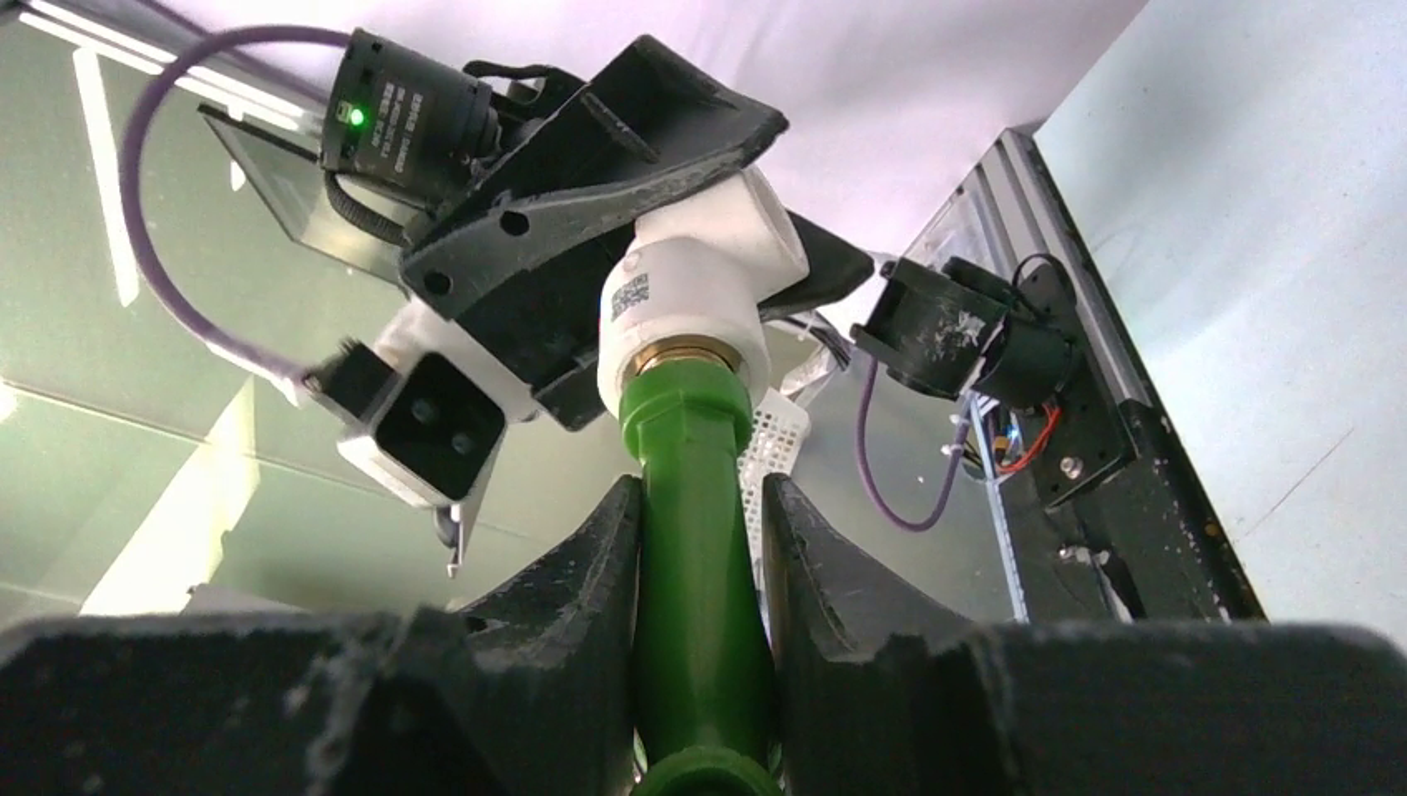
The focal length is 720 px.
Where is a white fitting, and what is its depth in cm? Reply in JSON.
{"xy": [715, 256], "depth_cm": 17.8}
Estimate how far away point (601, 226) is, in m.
0.187
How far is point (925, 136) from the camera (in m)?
0.721
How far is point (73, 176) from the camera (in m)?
1.012
